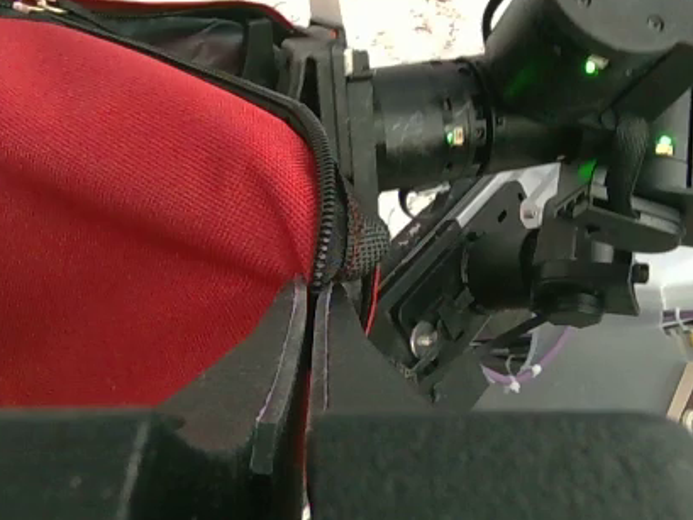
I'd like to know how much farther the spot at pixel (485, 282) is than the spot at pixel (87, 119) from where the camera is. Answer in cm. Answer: Approximately 35.0 centimeters
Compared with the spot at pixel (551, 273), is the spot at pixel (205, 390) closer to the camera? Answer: Yes
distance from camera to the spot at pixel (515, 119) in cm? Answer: Approximately 26.9 centimeters
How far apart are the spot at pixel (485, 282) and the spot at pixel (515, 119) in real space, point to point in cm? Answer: Approximately 25.7 centimeters
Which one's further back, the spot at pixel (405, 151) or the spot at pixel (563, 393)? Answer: The spot at pixel (563, 393)
